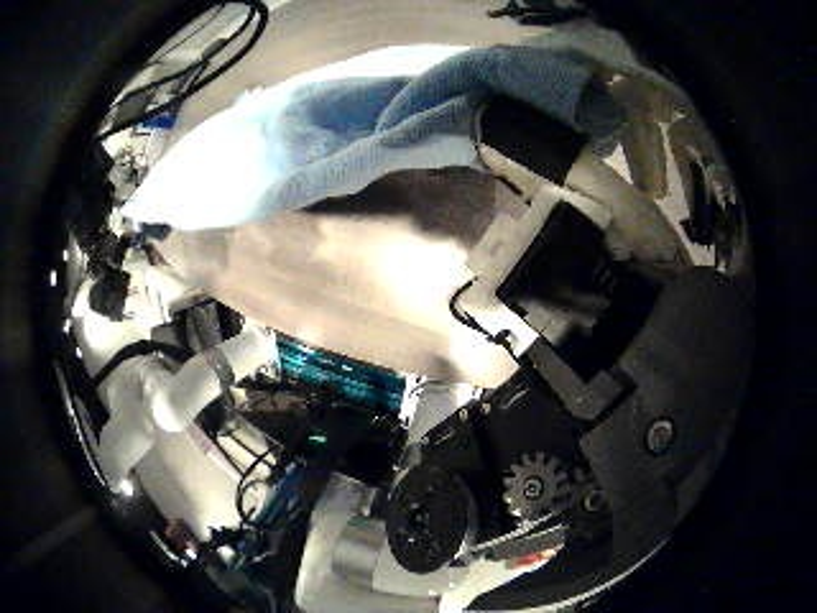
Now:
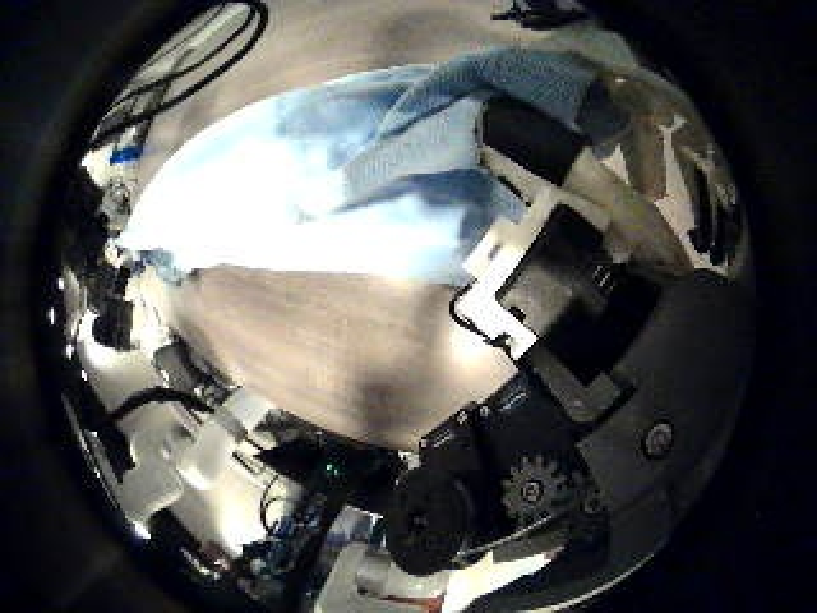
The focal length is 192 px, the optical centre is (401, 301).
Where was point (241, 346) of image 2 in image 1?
[255, 253]
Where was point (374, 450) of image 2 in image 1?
[372, 414]
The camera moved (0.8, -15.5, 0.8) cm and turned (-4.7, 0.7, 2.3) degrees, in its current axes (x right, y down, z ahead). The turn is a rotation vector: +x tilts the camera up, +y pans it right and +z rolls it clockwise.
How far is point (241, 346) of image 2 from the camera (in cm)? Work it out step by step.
Same point in image 1: (255, 253)
Lens distortion: too large to triangulate
Estimated depth ≈ 23.5 cm
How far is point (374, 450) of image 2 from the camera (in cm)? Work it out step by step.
Same point in image 1: (372, 414)
Lens distortion: too large to triangulate
Estimated depth ≈ 41.6 cm
